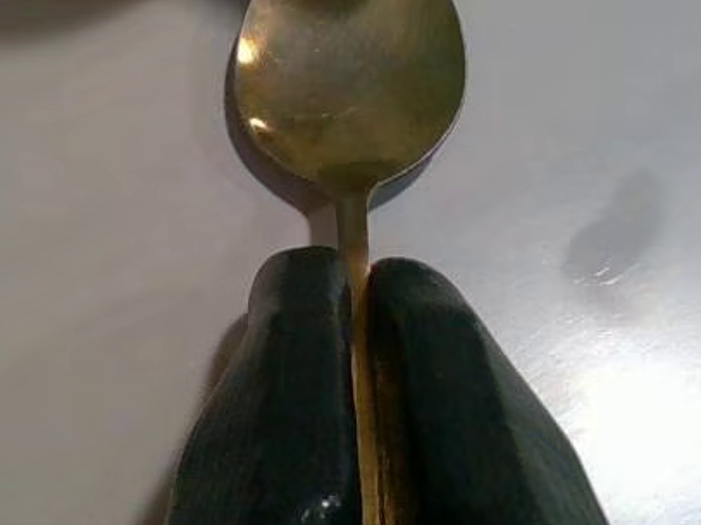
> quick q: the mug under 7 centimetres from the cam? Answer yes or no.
This photo doesn't show any mug.
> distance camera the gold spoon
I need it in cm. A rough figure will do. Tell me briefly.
Approximately 12 centimetres.
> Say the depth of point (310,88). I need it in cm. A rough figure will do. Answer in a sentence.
I'd estimate 12 centimetres.
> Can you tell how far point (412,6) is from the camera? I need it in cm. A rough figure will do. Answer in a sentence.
It's about 13 centimetres away.
